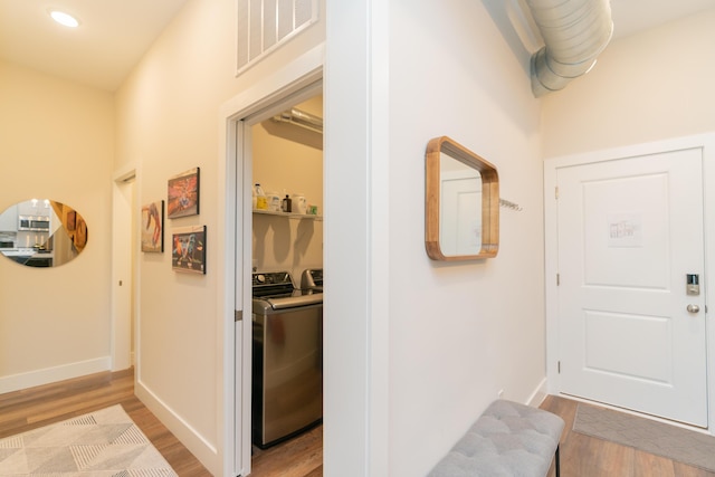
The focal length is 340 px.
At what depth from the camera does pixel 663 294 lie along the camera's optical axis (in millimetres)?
2576

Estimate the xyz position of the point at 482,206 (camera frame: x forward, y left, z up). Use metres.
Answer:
(1.87, -0.69, 0.18)

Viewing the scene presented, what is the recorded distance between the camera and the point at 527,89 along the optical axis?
2.66 meters

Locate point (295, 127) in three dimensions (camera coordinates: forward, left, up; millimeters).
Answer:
(3236, 598, 1067)

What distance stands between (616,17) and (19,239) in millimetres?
5498

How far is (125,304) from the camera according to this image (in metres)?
3.80

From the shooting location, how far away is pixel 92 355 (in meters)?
3.63

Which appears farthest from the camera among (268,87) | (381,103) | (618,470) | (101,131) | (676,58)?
(101,131)

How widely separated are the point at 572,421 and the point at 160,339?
10.7 feet

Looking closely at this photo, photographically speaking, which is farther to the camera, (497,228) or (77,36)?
(77,36)

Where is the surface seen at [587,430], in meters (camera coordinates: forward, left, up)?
(2.46, -1.68, -1.41)

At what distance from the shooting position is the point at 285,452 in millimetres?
2209

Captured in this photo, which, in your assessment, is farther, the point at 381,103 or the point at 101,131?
the point at 101,131

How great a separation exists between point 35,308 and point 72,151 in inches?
64.2

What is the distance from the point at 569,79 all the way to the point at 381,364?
8.51 ft

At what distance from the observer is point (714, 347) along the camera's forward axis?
7.84ft

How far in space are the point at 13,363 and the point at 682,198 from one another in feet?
19.4

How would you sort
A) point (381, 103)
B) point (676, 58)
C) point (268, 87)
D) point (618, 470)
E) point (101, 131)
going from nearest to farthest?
point (381, 103), point (268, 87), point (618, 470), point (676, 58), point (101, 131)

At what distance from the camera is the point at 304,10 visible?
1.55 m

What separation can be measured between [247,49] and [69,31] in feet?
6.56

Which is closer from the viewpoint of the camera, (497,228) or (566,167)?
(497,228)

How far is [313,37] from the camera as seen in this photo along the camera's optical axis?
1.50 meters

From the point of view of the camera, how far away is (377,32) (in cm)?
110
